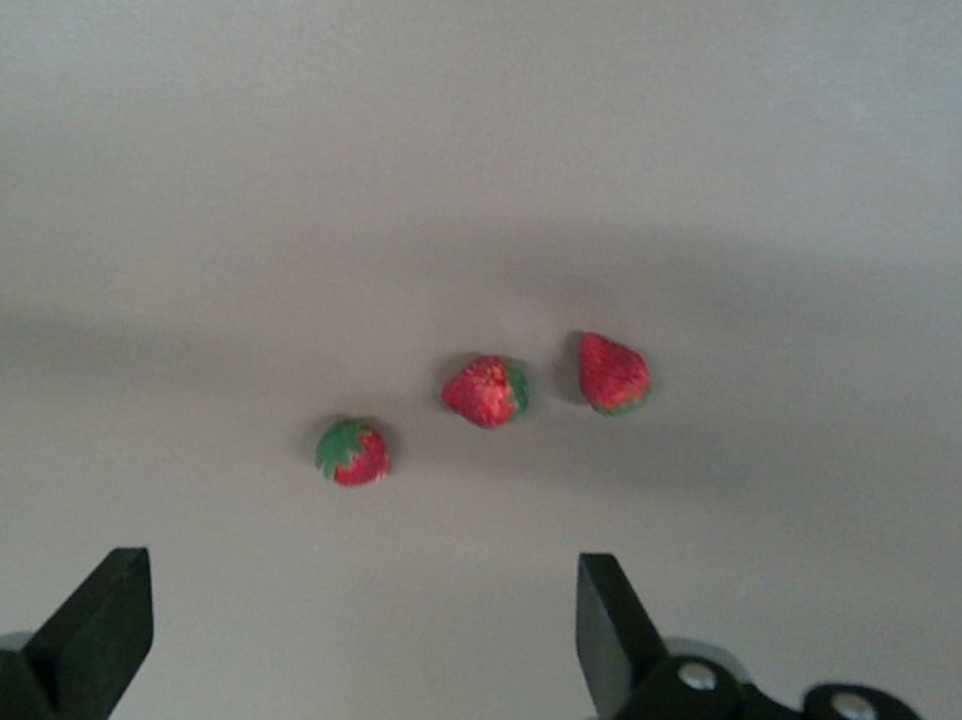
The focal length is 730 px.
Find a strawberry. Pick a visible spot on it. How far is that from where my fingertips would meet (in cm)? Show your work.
Where the fingertips would meet: at (371, 569), depth: about 16.4 cm
Strawberry: at (486, 394), depth: about 31.9 cm
Forward = object depth - fingertip depth = 31.9 - 16.4 = 15.5 cm
Right of the fingertips: about 4.0 cm
Down from the fingertips: about -2.0 cm
Distance = sqrt(forward^2 + right^2 + down^2) = sqrt(15.5^2 + 4.0^2 + (-2.0)^2) = 16.1 cm
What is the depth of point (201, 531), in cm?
36.9
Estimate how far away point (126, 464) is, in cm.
35.9
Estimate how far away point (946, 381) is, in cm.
34.2
